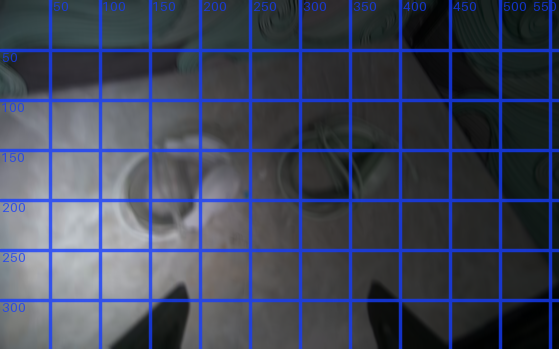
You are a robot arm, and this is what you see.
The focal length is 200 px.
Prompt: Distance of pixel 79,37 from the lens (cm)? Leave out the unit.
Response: 40.7

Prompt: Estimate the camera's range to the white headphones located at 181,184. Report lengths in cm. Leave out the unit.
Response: 41.4

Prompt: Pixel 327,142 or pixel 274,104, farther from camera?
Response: pixel 274,104

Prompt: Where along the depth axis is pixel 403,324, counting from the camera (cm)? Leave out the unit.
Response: 6.9

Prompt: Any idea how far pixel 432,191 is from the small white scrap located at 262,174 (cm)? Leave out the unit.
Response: 40.7

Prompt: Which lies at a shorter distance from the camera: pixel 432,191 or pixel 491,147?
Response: pixel 432,191

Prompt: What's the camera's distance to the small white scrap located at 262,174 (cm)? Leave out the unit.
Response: 43.8

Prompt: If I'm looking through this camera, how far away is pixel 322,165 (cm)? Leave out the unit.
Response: 45.9

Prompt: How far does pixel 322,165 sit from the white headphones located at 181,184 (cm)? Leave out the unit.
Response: 31.5

